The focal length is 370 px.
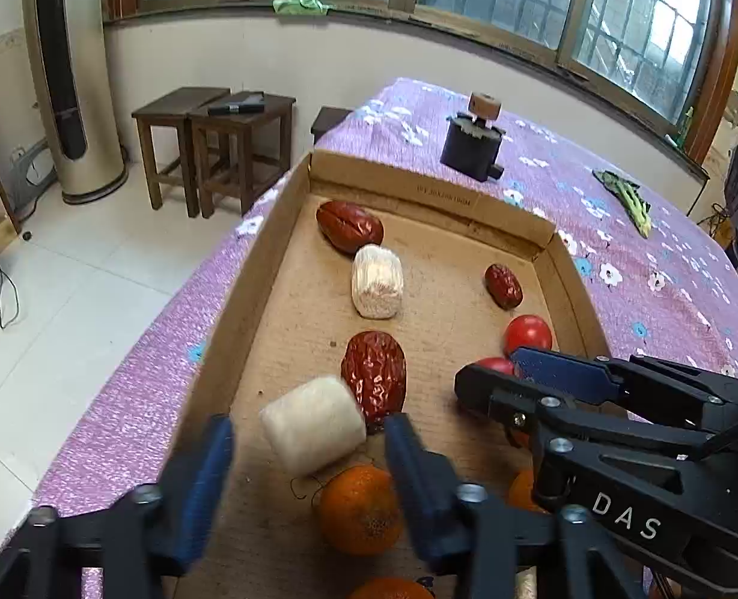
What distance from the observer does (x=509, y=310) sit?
0.779 feet

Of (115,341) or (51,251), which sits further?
(51,251)

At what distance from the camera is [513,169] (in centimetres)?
43.1

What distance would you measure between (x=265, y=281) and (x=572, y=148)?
69.1 cm

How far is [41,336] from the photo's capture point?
87.0 centimetres

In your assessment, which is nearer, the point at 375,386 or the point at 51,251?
the point at 375,386

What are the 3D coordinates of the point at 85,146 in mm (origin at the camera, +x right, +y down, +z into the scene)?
(-1230, -737, 1206)

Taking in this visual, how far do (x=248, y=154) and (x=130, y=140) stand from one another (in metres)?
0.951

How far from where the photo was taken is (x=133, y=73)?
127.5 cm

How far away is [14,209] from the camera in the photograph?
115.8 centimetres

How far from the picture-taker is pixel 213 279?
0.662 ft

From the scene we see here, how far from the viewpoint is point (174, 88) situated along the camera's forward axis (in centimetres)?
133.9

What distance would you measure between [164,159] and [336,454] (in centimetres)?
185.0

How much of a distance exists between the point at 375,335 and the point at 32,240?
180.9 cm

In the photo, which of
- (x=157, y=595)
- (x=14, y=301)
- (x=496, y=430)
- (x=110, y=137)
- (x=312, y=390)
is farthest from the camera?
(x=110, y=137)

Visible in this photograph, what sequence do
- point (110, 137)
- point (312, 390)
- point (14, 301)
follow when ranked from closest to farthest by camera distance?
point (312, 390)
point (14, 301)
point (110, 137)

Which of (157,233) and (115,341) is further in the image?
(157,233)

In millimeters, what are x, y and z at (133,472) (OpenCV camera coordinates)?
(-95, 71, 118)

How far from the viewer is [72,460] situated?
11.3cm

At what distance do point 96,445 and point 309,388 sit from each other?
0.337 ft

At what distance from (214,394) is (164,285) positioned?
1192 mm

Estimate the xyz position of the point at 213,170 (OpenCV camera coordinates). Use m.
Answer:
(-0.641, -0.564, 1.417)

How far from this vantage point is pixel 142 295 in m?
1.083
